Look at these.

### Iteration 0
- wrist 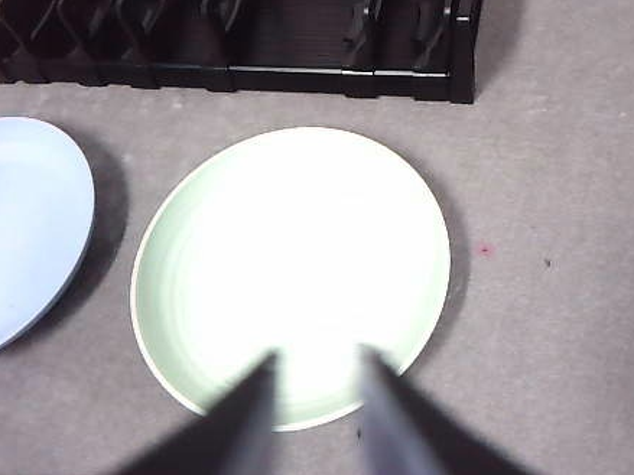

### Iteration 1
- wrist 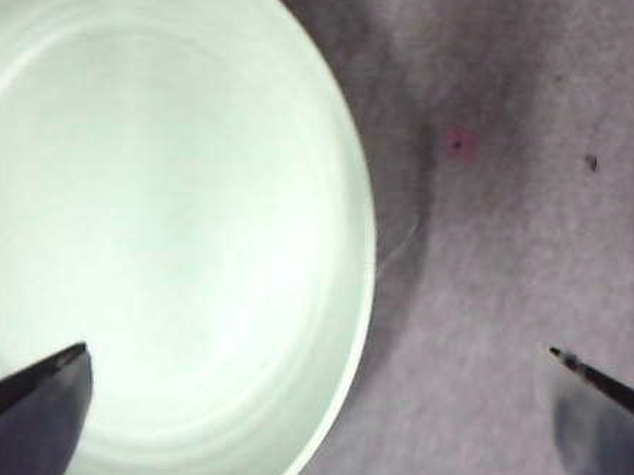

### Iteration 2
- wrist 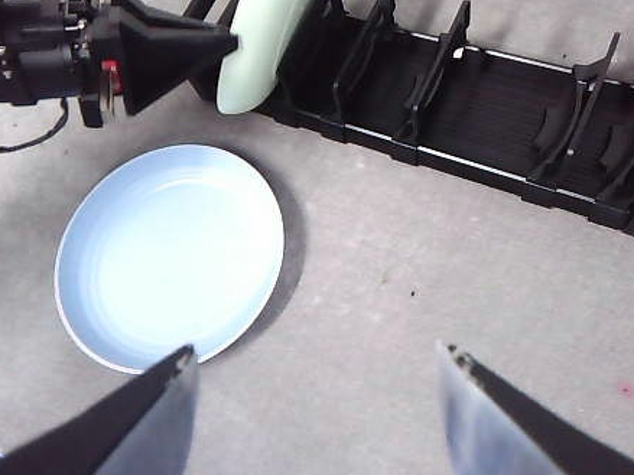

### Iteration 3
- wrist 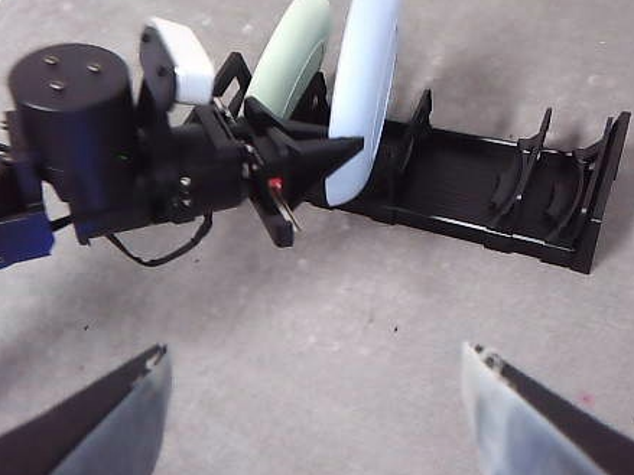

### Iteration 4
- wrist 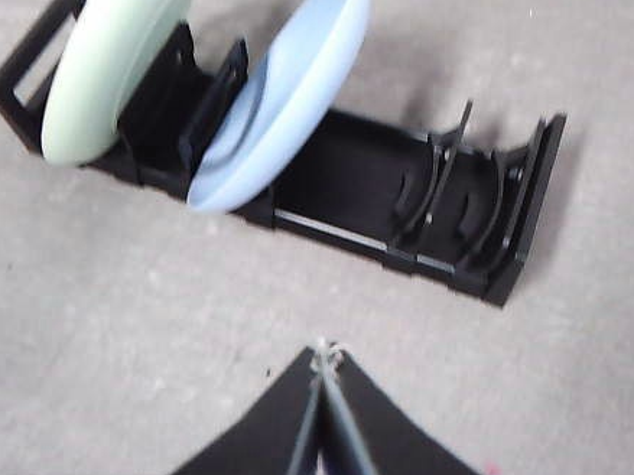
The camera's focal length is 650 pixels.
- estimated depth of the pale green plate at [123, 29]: 0.387 m
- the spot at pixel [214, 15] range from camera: 0.608 m
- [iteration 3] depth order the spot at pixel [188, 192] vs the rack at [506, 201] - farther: the rack at [506, 201]
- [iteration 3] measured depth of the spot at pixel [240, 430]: 0.544 m
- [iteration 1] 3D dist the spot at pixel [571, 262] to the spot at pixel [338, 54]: 0.095 m
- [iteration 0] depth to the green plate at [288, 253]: 0.427 m
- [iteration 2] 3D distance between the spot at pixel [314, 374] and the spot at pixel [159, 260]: 0.169 m
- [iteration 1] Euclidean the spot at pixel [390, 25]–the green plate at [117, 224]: 0.119 m
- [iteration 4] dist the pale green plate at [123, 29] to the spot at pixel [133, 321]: 0.203 m
